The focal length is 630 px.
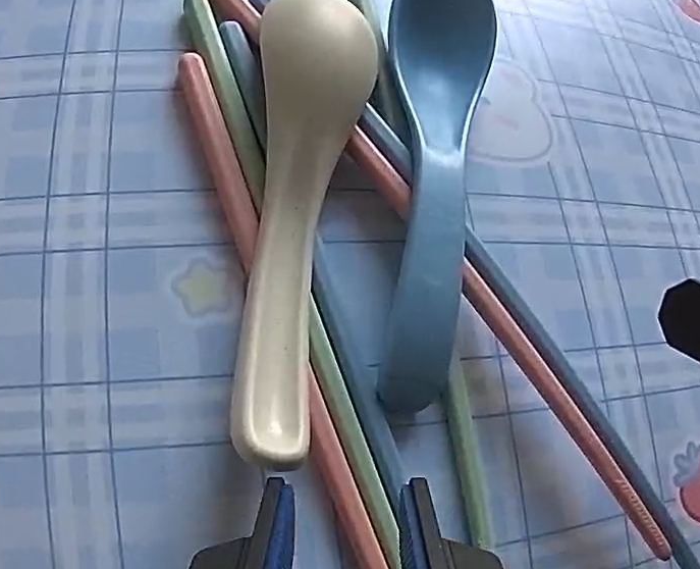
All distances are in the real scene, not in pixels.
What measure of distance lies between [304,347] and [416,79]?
3.55 inches

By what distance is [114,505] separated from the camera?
12.8 cm

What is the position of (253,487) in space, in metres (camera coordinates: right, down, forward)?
(-0.022, 0.046, 0.138)

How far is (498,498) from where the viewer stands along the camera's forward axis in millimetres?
153

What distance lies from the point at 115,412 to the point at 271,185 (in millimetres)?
66

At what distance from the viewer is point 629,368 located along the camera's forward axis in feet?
0.59

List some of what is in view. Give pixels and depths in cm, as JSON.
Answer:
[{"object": "cream spoon", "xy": [291, 207], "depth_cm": 15.1}, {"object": "blue spoon", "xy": [435, 165], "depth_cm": 16.0}]

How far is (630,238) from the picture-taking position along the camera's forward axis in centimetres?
19.8

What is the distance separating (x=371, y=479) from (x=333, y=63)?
10.5 centimetres

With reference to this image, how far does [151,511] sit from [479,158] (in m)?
0.14

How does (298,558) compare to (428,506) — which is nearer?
(428,506)

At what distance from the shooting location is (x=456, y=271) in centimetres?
15.1

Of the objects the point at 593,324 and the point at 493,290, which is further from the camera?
the point at 593,324

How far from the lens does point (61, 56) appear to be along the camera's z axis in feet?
0.54

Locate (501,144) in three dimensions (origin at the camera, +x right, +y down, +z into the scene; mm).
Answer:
(49, -46, 196)

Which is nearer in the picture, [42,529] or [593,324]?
[42,529]

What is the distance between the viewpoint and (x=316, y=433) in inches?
5.60

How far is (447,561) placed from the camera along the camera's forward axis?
8.9 cm
